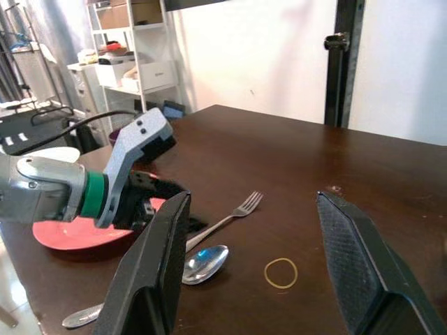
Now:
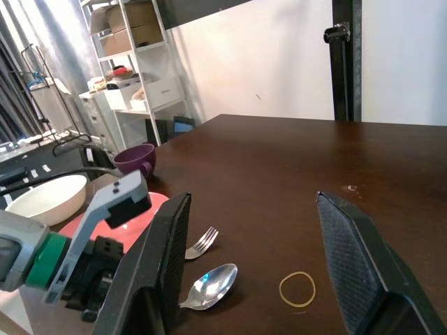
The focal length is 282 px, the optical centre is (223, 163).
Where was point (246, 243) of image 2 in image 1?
[235, 229]
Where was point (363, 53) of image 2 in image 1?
[358, 64]
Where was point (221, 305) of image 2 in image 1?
[211, 281]
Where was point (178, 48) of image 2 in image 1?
[177, 32]
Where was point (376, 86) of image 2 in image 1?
[365, 97]
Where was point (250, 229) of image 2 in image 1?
[240, 217]
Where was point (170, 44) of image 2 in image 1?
[169, 26]
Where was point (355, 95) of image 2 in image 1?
[346, 103]
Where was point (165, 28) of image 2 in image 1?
[167, 10]
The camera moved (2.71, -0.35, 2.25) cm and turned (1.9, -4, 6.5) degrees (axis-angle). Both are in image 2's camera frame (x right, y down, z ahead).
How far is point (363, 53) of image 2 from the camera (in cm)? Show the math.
In image 1: (358, 64)
Lens distortion: small
With the camera's turn undone = (358, 64) rotated by (-1.9, 4, -6.5) degrees = (369, 55)
Parallax in x = 369 - 363 = 6 px, too small to triangulate
Depth by eye ≈ 68.5 cm
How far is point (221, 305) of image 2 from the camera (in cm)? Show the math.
In image 1: (211, 281)
Lens distortion: small
With the camera's turn undone = (211, 281) rotated by (-1.9, 4, -6.5) degrees = (245, 292)
Parallax in x = 245 - 221 = 24 px
Pixels from centre = 245 - 223 = 22 px
Depth = (focal length × move right - pixels from centre × move ahead) / parallax = (282 × 2.71 - 22 × 2.25) / 24 = (764.22 - 49.5) / 24 = 714.72 / 24 = 29.8 cm
